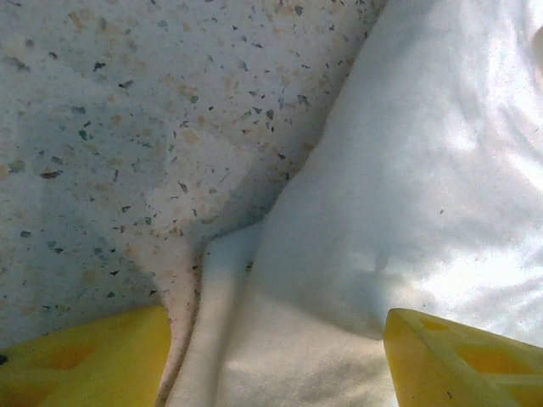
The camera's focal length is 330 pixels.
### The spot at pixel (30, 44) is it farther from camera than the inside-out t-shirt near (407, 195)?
no

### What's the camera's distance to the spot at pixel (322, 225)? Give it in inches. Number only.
4.5

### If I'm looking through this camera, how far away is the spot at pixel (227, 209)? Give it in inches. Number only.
3.8

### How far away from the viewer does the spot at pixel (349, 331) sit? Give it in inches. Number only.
4.8

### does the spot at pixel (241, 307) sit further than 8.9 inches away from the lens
no

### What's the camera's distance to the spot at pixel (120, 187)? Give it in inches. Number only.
3.3

